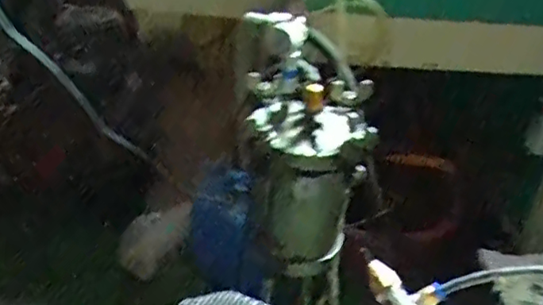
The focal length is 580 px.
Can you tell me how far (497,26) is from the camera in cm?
115.5

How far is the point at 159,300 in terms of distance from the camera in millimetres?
1413

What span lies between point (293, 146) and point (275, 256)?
0.269 m

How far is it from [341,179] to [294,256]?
0.185m

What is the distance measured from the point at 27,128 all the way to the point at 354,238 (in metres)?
0.998

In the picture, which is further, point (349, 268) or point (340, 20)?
point (349, 268)

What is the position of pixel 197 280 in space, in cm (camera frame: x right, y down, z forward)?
(-18.0, 31.1, 141.3)

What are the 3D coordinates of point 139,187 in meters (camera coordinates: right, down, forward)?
(-0.313, 0.084, 1.378)

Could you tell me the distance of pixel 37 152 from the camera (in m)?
1.723

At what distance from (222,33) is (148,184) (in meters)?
0.442

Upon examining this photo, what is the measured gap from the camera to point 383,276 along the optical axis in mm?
402

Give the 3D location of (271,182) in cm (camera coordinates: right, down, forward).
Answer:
(-0.1, 4.8, 93.7)

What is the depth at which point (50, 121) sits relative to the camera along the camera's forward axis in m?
1.691

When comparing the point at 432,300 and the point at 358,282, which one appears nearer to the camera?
the point at 432,300

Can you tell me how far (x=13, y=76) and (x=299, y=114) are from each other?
1092 millimetres

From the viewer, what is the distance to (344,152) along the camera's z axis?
0.879m

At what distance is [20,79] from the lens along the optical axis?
5.476ft

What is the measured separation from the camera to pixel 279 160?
90.5cm

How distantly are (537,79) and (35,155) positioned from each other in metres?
1.363

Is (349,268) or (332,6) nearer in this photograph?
(332,6)

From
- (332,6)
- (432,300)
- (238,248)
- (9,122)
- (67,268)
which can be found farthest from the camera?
(9,122)

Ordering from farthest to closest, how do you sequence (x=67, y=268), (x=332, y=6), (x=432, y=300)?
(x=67, y=268) > (x=332, y=6) > (x=432, y=300)

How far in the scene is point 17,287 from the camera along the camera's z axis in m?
1.280
